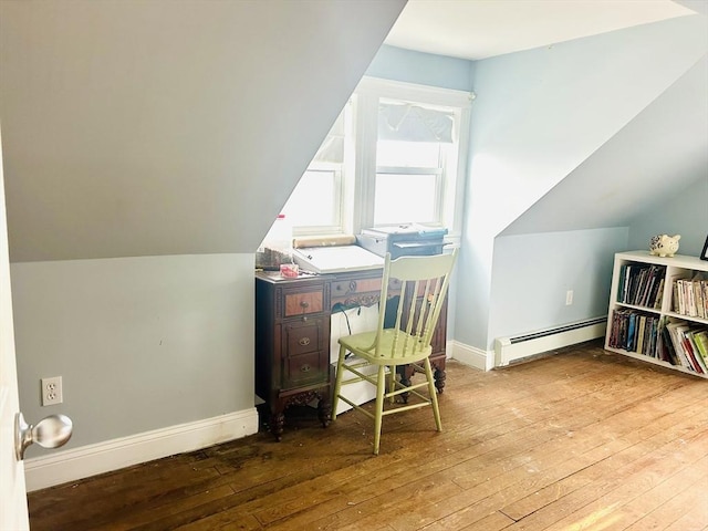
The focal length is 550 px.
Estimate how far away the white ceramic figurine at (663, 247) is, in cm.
396.7
